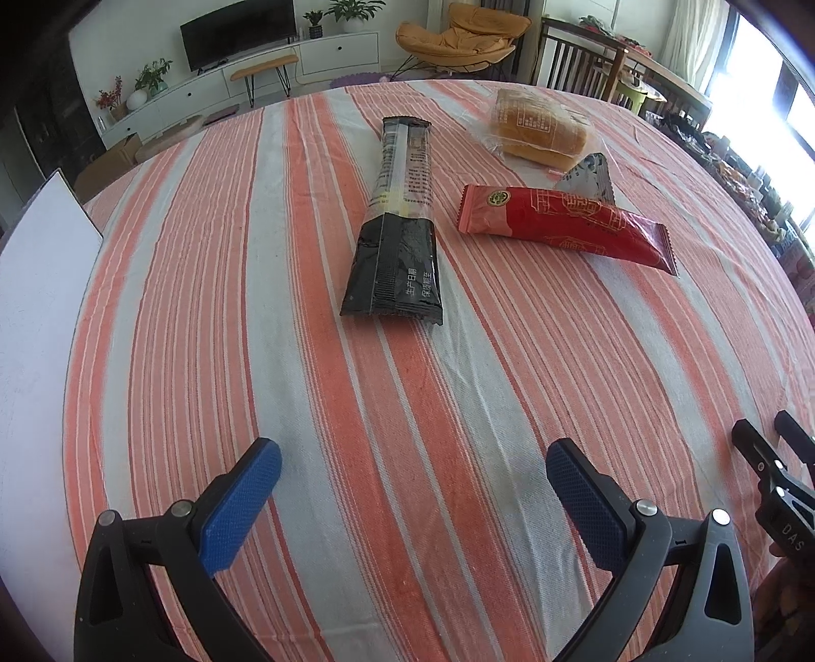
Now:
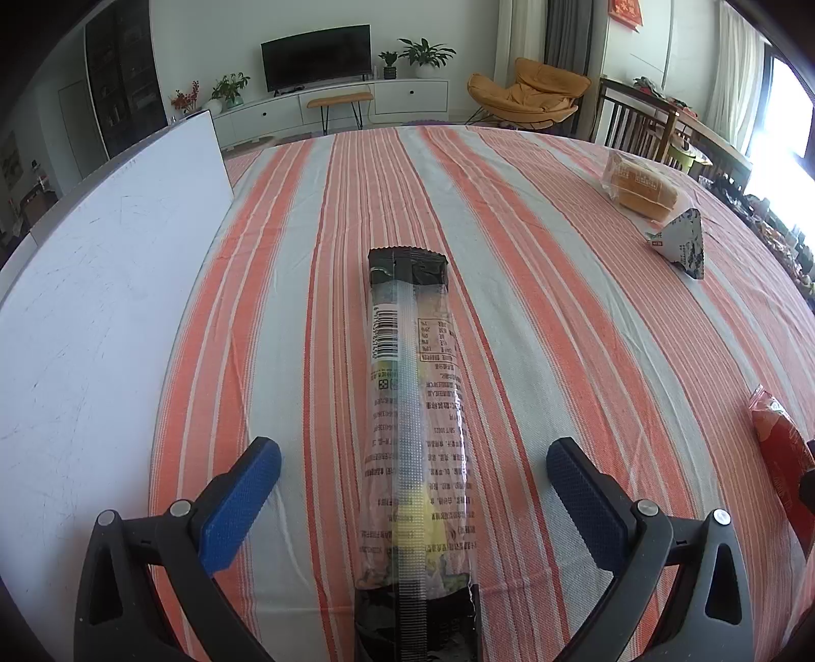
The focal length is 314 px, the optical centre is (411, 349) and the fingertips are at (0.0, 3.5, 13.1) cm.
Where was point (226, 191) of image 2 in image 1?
[90, 240]
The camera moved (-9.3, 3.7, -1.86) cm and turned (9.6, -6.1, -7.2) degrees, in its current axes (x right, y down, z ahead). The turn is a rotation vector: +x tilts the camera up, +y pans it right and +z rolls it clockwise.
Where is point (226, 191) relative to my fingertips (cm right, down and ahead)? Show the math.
In image 1: (90, 240)
Lens distortion: too large to triangulate
Depth: about 22.4 cm
Right of the camera: about -17.0 cm
Down from the camera: about -14.5 cm
Offset = (right, down, depth) - fingertips = (-17.0, -14.5, 22.4) - (0.0, 3.5, 13.1) = (-17.0, -18.0, 9.3) cm
Between the fingers? no
